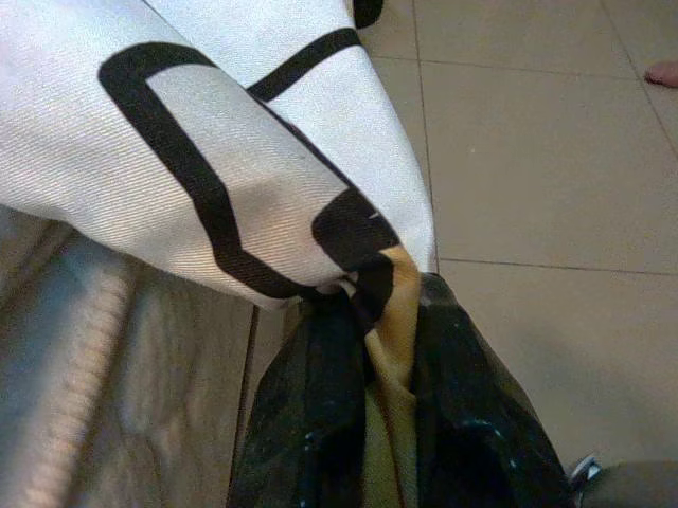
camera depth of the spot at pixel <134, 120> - 64 mm
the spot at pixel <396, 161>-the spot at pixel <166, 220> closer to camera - the spot at pixel <166, 220>
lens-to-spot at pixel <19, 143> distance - 67 mm
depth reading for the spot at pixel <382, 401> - 70 mm
